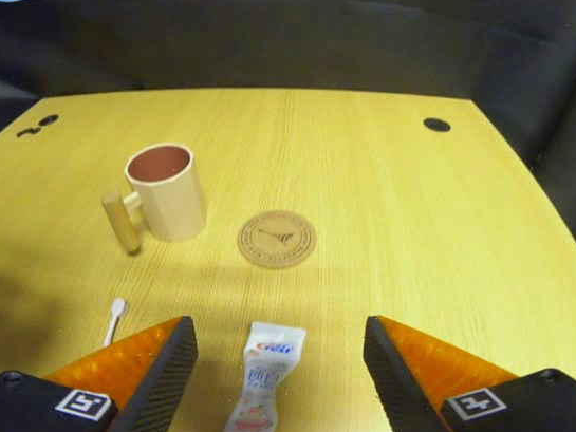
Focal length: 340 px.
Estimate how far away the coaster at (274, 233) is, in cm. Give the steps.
True span ≈ 8.5 cm
Edges: (238, 239), (315, 239)
Span in the image = 315 - 238 = 77 px
Distance from the camera = focal length · true span / span in the image = 340 · 8.5 / 77 = 37.5 cm
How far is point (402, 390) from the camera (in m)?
0.083
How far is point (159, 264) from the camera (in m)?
0.345
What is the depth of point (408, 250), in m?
0.342
